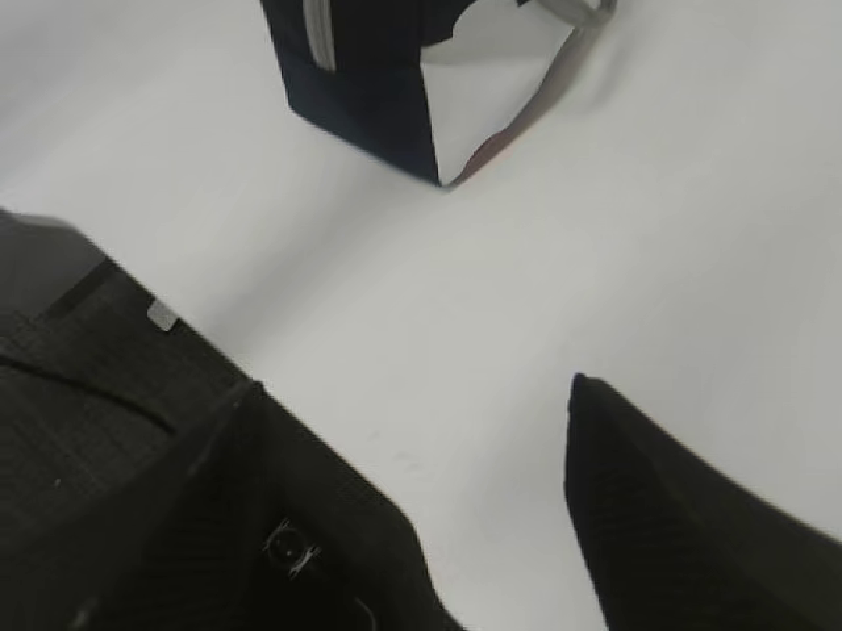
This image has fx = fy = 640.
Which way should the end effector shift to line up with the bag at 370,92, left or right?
Left.

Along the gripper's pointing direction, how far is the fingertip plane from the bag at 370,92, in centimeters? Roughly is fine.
33 cm.

